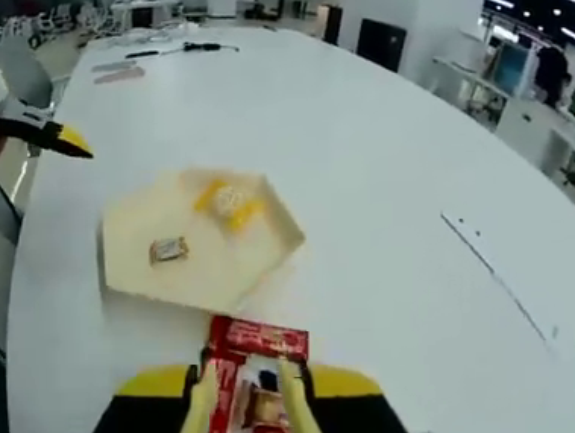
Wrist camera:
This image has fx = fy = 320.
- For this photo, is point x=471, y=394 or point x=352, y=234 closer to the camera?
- point x=471, y=394
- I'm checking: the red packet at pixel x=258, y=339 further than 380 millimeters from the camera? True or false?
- false
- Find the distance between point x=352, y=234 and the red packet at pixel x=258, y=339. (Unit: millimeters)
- 191 millimeters
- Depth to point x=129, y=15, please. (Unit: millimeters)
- 3940 millimeters
